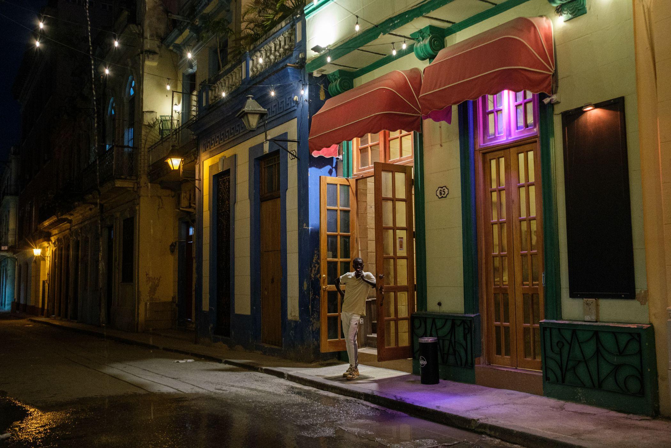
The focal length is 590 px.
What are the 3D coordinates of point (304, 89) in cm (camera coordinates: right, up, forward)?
(-61, 265, 1167)

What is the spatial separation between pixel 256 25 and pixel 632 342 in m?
10.8

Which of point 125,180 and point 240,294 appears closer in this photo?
point 240,294

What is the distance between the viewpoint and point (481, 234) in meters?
8.54

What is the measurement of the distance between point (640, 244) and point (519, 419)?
2.30 metres

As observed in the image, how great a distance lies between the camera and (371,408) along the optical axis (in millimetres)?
7504

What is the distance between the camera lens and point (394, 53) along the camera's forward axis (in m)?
9.68

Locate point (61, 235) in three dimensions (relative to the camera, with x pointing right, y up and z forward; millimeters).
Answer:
(-14213, -571, 30703)

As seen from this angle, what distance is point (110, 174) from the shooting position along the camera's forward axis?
20.9m

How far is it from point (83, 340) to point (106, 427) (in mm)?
12614

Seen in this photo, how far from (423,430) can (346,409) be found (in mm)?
1314

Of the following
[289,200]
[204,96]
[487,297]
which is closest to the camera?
[487,297]

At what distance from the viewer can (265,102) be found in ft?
42.9

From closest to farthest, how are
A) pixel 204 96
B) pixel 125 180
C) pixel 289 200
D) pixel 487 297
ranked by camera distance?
pixel 487 297
pixel 289 200
pixel 204 96
pixel 125 180

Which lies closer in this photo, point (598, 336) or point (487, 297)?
point (598, 336)

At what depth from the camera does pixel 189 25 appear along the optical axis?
18094 millimetres

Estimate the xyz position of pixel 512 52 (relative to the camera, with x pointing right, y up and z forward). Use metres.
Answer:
(2.13, 2.07, 7.15)

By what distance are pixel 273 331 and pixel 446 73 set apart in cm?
695

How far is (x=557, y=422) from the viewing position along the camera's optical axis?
604cm

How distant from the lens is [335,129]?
10.2 metres

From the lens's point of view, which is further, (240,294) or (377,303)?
(240,294)

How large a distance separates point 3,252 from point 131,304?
103 feet

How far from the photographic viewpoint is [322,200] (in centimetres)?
1123
